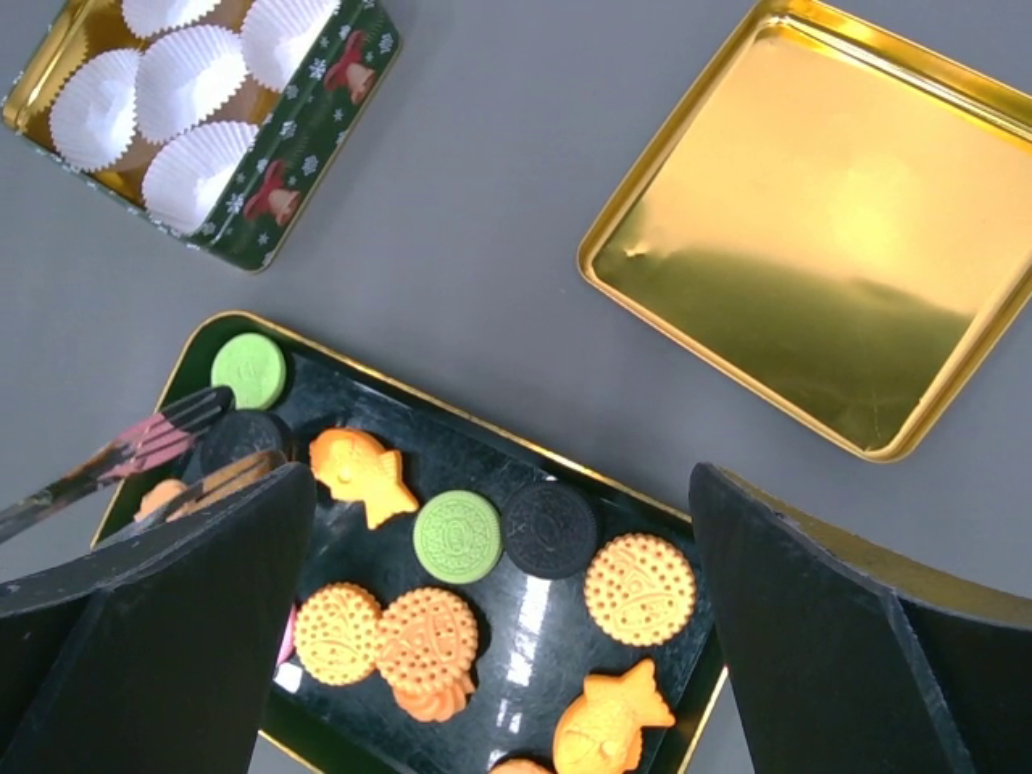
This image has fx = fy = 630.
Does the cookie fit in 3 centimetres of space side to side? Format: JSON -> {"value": false}
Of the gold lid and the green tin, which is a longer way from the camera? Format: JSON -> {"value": "green tin"}
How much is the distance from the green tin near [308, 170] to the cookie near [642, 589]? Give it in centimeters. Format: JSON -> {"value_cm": 28.5}
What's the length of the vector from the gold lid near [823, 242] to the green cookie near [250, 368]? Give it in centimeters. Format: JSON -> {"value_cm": 30.1}
